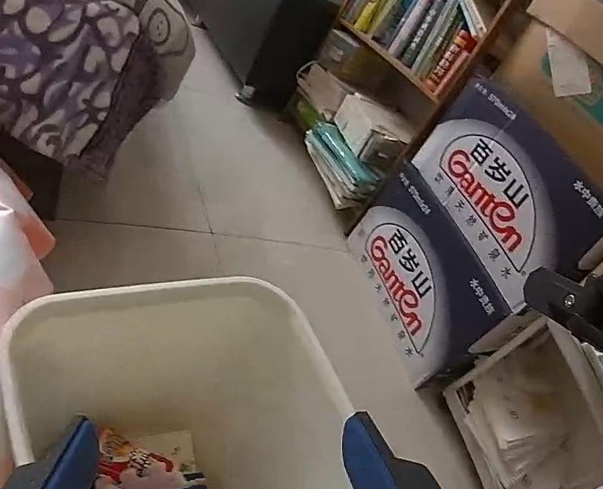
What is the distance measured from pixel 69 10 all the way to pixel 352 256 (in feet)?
2.355

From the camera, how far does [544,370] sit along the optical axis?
2.489 ft

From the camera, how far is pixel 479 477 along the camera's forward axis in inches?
25.55

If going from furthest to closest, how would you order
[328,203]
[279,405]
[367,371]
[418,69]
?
1. [328,203]
2. [418,69]
3. [367,371]
4. [279,405]

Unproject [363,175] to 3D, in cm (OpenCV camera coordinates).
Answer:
(13.4, -14.9, 92.5)

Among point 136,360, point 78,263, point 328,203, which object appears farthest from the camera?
point 328,203

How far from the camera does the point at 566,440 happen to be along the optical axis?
0.700 meters

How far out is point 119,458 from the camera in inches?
13.53

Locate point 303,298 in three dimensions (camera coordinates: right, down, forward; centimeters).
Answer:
(0.3, 9.5, 77.7)

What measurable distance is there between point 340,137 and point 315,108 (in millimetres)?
178

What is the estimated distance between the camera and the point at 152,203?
75.8cm

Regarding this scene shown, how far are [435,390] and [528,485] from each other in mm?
268

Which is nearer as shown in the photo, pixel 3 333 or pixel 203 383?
pixel 3 333

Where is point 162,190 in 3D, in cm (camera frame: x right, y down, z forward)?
(-26.0, -10.6, 79.7)

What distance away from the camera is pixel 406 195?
2.723 feet

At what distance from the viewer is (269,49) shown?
113.2cm

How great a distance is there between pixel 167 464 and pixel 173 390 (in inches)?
2.87

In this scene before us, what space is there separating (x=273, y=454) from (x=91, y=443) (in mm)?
295

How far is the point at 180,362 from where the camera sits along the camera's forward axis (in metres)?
0.348

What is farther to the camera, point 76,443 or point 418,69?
point 418,69

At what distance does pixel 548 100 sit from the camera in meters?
0.615

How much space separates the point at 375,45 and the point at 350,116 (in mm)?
207
